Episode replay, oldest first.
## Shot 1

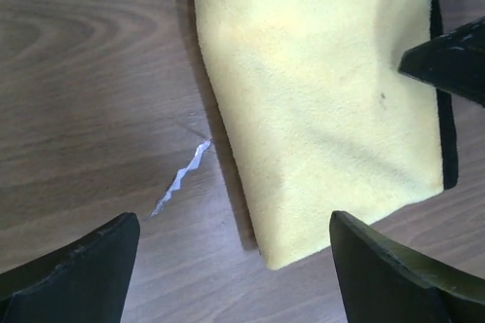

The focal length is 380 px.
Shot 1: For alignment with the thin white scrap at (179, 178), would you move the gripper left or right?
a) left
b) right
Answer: a)
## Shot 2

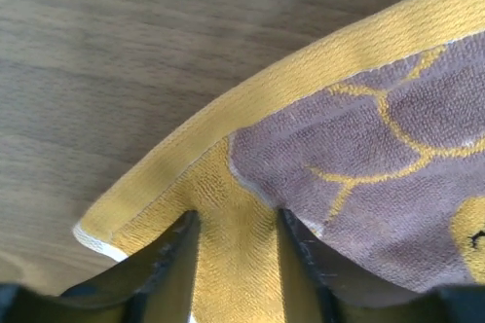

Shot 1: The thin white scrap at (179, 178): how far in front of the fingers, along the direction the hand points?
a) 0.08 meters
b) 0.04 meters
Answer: b)
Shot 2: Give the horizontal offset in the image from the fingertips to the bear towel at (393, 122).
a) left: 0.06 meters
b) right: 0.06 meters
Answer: b)
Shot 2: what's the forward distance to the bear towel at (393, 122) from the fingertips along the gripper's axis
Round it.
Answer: 0.02 meters
